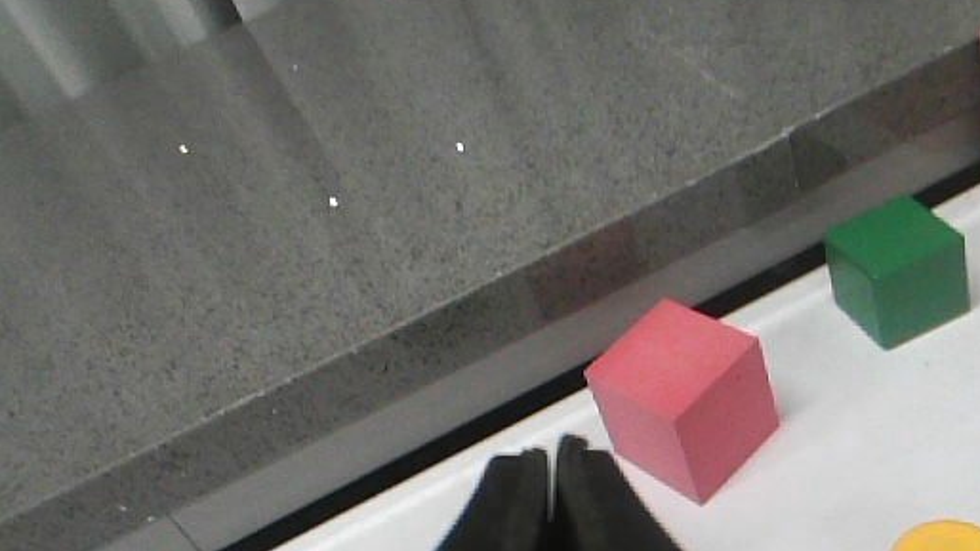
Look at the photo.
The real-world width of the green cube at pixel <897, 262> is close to 7.2 cm.
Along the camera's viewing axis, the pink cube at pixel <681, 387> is 41.8 cm out.
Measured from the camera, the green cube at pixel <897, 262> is 45.1 cm away.
